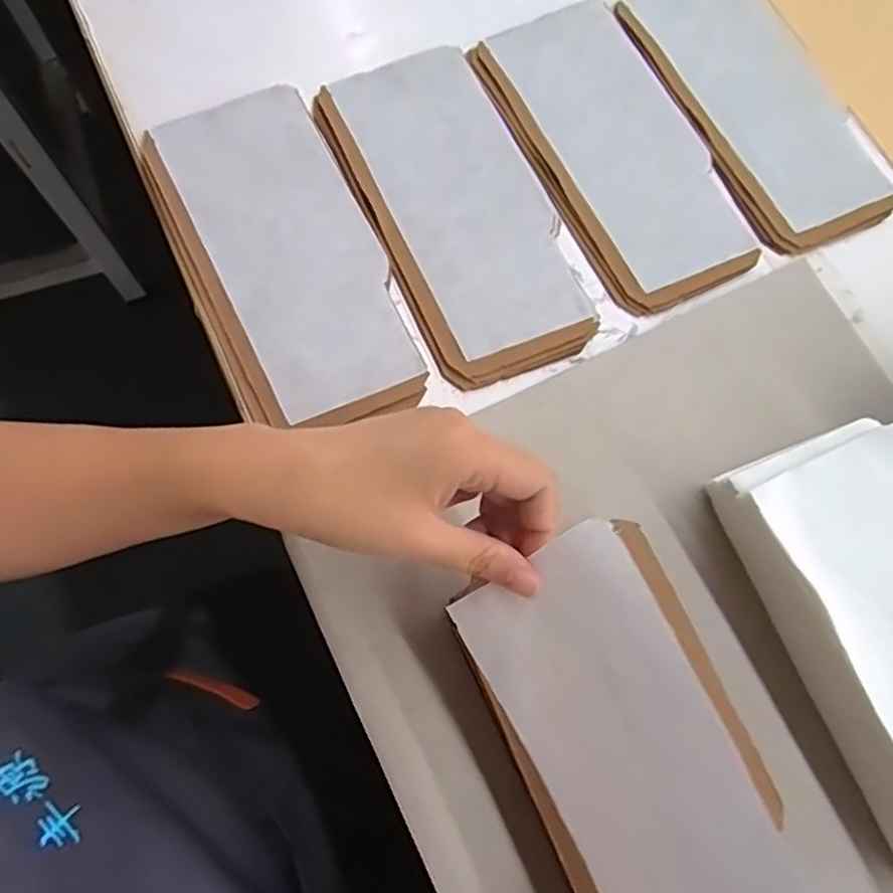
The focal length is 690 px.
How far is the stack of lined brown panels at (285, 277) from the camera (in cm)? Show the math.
Edge pixels: (218, 104), (361, 417)
Actual span ≈ 20.4 cm
Span in pixels = √((361 - 218)² + (417 - 104)²) = 344 px
Depth = focal length · actual span / span in pixels = 690 · 20.4 / 344 = 40.9 cm
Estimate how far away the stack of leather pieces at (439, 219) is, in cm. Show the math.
Edge pixels: (386, 63), (536, 369)
Actual span ≈ 21.0 cm
Span in pixels = √((536 - 386)² + (369 - 63)²) = 341 px
Depth = focal length · actual span / span in pixels = 690 · 21.0 / 341 = 42.5 cm
